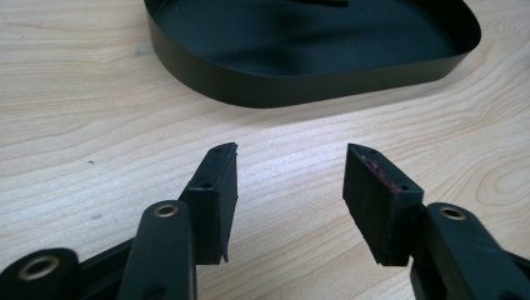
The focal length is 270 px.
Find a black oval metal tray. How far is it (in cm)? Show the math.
Position in the image: (264, 53)
Edges: (156, 53), (468, 53)
Apparent size = 468 - 156 = 312 px
Real size: about 24.0 cm
Depth = focal length * real size / apparent size = 270 * 24.0 / 312 = 20.8 cm
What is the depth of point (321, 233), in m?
0.148
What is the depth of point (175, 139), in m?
0.159
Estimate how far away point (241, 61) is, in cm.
20.2
